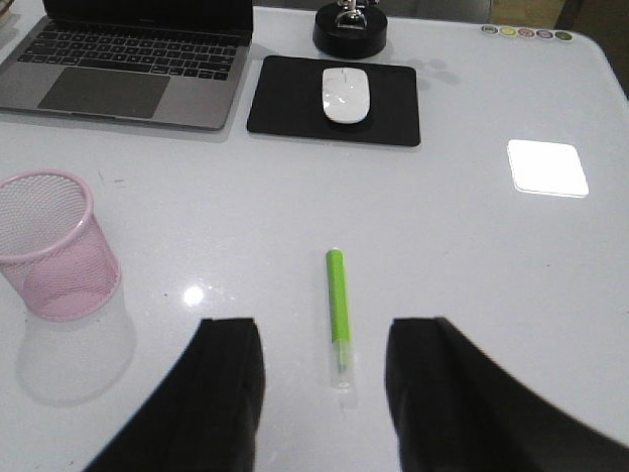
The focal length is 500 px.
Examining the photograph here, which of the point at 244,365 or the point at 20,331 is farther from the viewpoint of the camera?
the point at 20,331

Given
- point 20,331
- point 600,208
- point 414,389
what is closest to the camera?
point 414,389

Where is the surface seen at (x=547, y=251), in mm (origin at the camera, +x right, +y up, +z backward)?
(230, -15, -494)

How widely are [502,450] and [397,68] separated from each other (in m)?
0.662

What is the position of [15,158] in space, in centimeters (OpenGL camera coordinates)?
(-32.4, 8.4, -54.0)

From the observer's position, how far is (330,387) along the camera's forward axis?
15.79 inches

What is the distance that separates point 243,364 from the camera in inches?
3.71

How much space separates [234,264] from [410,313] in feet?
0.554

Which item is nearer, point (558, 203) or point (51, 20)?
point (558, 203)

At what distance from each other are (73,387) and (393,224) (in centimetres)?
32.0

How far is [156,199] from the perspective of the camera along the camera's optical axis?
1.689 ft

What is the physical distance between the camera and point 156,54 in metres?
0.658

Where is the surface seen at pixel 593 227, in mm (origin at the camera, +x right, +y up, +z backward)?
(287, 9, -516)

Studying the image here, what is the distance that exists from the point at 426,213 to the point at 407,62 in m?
0.278

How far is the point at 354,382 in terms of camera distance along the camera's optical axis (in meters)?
0.405

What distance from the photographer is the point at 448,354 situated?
0.098 m

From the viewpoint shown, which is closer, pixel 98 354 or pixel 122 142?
pixel 98 354

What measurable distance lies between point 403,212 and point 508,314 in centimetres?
14.2

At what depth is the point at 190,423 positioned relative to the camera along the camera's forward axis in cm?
7.8

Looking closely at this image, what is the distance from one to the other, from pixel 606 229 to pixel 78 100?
0.607 metres

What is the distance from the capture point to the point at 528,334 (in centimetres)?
43.8

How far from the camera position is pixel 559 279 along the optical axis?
0.475m

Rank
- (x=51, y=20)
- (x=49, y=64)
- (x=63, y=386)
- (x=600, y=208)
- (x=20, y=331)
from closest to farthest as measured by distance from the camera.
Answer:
(x=63, y=386) < (x=20, y=331) < (x=600, y=208) < (x=49, y=64) < (x=51, y=20)
